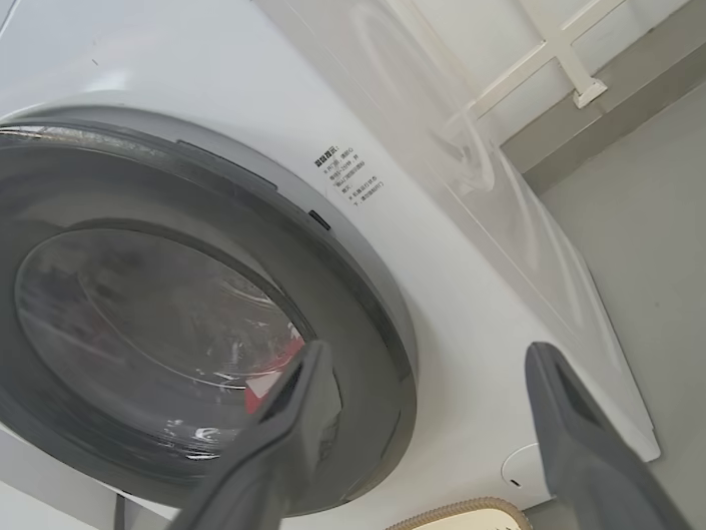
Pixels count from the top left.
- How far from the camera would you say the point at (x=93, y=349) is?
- roughly 56.6 cm
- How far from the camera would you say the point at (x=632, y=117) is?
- roughly 95.0 cm
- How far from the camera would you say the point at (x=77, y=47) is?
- roughly 33.5 cm
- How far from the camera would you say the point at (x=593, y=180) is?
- roughly 94.6 cm
